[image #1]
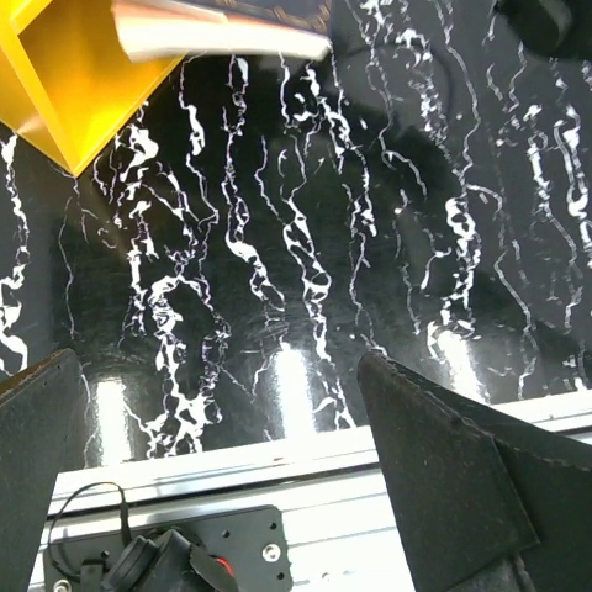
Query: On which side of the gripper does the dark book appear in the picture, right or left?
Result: left
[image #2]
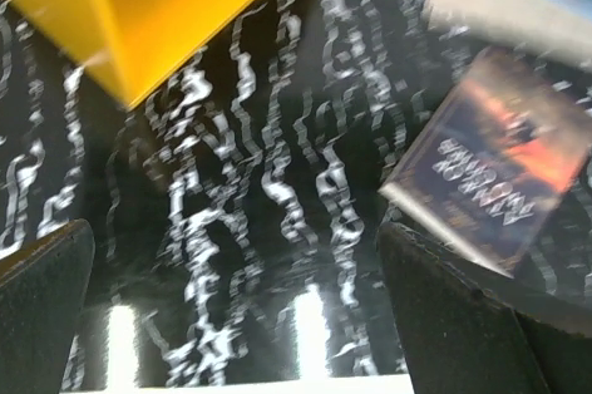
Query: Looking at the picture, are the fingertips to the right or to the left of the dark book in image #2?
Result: left
